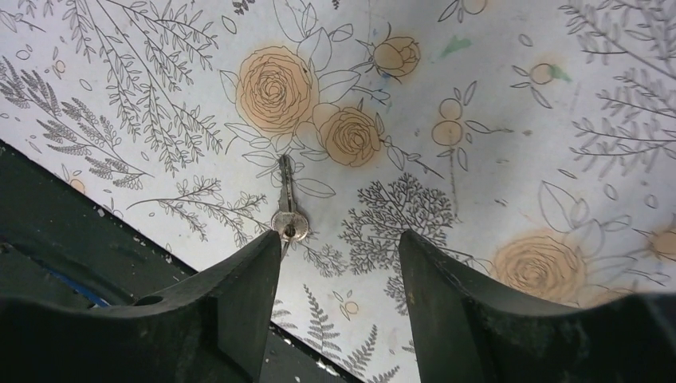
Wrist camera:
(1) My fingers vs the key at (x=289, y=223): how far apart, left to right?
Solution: Left by 2.5 cm.
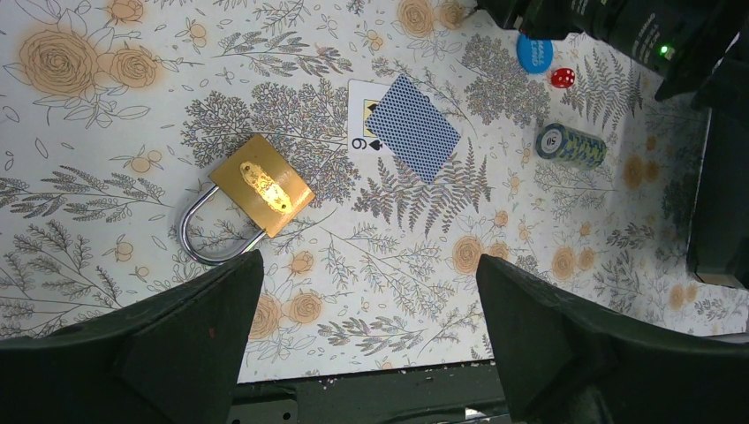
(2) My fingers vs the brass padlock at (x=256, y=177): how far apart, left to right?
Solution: Left by 8.8 cm.
